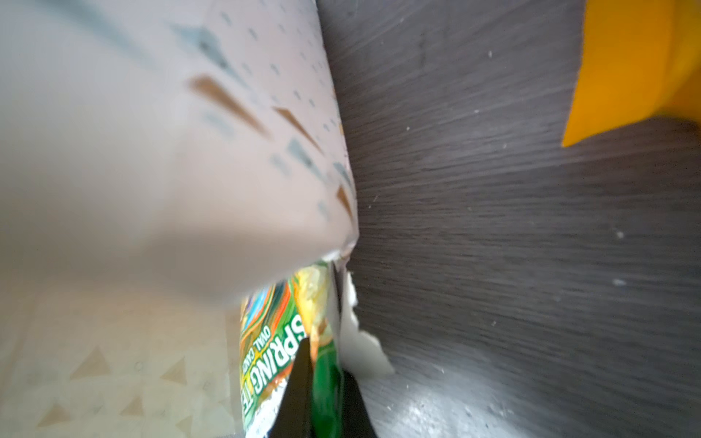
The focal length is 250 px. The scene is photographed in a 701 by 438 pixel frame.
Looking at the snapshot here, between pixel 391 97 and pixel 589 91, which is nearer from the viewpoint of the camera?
pixel 589 91

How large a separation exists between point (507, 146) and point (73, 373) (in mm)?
241

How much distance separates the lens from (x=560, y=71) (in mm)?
91

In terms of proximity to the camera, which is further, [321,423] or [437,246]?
[437,246]

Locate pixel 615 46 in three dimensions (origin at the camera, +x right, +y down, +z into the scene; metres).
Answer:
(0.092, -0.054, 0.081)

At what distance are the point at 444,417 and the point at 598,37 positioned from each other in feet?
0.492

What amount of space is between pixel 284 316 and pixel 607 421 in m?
0.114

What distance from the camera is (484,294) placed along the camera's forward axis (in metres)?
0.103

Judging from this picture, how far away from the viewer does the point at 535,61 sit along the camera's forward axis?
0.316 ft

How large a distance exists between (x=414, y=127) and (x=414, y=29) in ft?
0.170

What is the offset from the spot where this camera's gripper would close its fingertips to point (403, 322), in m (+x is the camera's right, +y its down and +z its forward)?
(0.036, -0.001, 0.032)

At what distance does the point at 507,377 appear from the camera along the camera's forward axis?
0.313ft

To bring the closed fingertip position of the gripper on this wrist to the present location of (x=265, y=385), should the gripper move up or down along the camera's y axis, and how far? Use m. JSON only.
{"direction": "down", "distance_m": 0.019}

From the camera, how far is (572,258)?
0.086 meters

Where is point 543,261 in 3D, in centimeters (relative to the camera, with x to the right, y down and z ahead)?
(7.7, 1.4, 9.1)

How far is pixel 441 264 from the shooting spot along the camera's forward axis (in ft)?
0.379

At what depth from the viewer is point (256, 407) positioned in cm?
11.4

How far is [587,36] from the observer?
0.087 m

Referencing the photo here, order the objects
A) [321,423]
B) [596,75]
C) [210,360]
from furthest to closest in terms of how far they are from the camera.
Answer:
[210,360] > [596,75] > [321,423]

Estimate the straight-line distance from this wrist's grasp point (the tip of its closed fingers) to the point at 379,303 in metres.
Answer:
0.050

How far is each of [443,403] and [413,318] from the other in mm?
35

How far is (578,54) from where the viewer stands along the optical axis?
88 mm

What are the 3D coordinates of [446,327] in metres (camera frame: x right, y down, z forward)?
(0.051, 0.046, 0.112)

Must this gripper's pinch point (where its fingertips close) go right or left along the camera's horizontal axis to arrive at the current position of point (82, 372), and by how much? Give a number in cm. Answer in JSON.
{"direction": "left", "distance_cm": 13.9}

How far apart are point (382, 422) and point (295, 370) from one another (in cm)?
9.2

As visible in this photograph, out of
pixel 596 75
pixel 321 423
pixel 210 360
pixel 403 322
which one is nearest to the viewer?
pixel 321 423

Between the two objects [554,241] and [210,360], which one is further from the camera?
[210,360]
